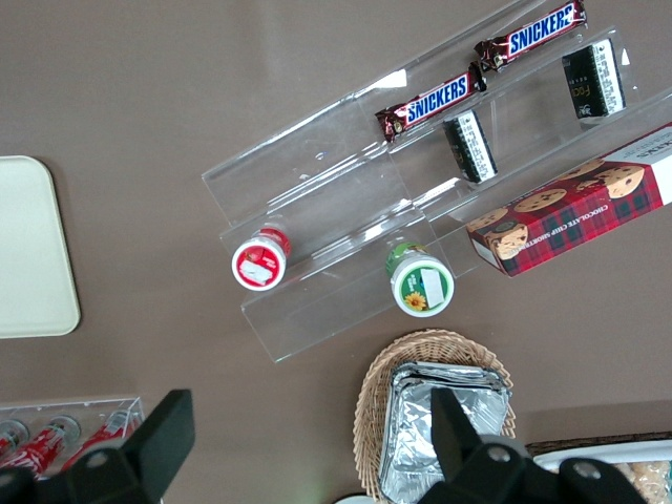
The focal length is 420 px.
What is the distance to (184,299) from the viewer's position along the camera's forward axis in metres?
0.595

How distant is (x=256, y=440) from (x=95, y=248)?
0.371m

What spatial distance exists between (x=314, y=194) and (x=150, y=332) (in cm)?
31.2

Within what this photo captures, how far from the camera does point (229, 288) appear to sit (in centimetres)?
59.2

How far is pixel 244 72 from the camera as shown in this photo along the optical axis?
1.731ft

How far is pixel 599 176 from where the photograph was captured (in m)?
0.385

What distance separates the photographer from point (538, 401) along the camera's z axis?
64.6cm

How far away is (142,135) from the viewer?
0.541 m

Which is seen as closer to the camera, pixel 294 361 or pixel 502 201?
pixel 502 201

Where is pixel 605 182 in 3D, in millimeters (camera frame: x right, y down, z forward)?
(231, -59, 368)

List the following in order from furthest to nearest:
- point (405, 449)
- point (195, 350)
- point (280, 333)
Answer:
point (195, 350) > point (405, 449) > point (280, 333)

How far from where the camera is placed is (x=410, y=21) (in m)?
0.518

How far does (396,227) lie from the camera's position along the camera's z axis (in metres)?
0.493

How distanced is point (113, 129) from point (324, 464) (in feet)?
1.886

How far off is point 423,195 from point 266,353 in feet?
1.047

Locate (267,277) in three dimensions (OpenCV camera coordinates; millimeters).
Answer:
(-75, 29, 418)

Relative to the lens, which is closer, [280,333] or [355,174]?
[280,333]

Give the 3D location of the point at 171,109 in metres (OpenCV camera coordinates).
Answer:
(-0.218, -0.178, 0.534)

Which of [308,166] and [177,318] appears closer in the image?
[308,166]

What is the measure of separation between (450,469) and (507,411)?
555mm

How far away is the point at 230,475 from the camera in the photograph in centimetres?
66.5

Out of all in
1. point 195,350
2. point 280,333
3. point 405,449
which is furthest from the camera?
point 195,350

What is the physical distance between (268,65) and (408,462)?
0.549m
